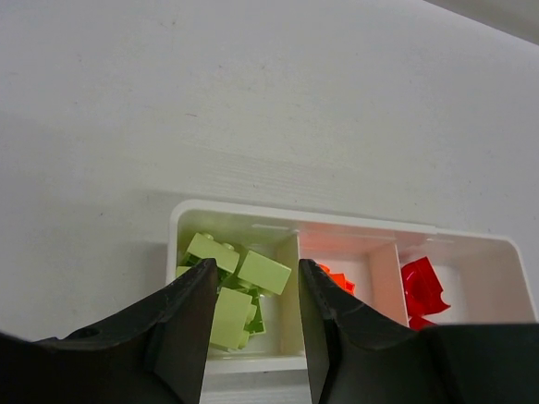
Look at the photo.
> Tell me how far the end effector's fingertips are from the white tray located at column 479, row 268.
A. 275 millimeters
B. 162 millimeters
A.
